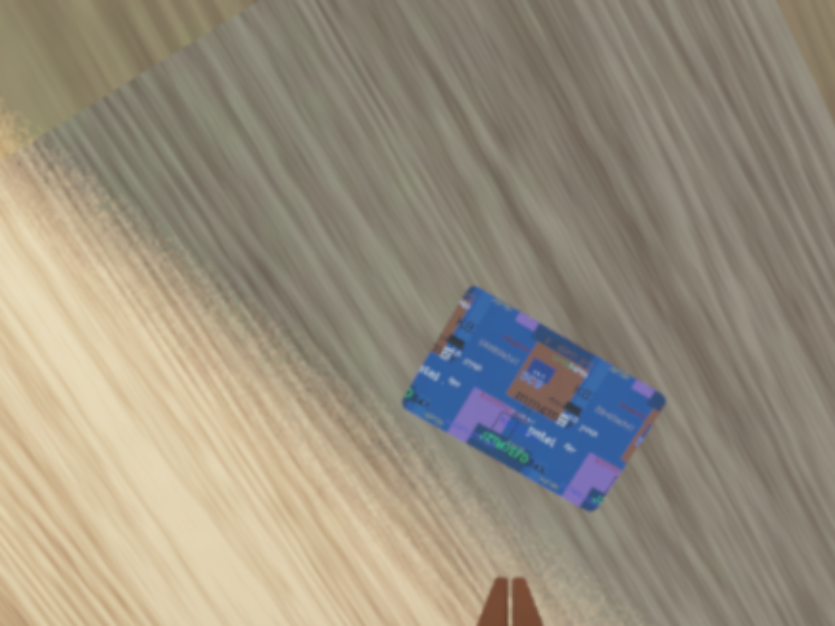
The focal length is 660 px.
Right now, the card is 120 mm from the gripper tips.
To be level with the surface at (599,352), the gripper must still advance 120 mm.
The lateral and vertical move bringing the gripper in line with the surface at (192,223) is 114 mm left and 70 mm up.
The left/right gap between the gripper fingers and the surface at (599,352) measures 33 mm right.
In the pointing direction, the distance still to close between the jaws and the surface at (192,223) is 116 mm.
